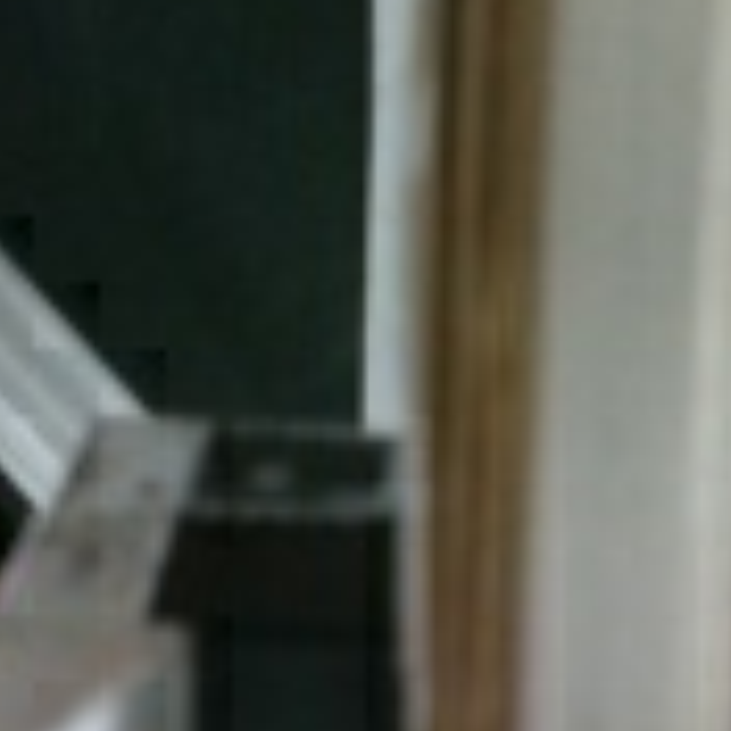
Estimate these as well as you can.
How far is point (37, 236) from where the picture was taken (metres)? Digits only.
0.708
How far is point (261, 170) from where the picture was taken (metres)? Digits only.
0.635
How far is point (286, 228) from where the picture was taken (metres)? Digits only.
0.642
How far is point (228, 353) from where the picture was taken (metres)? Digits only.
0.688
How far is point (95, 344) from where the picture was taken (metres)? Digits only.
0.721
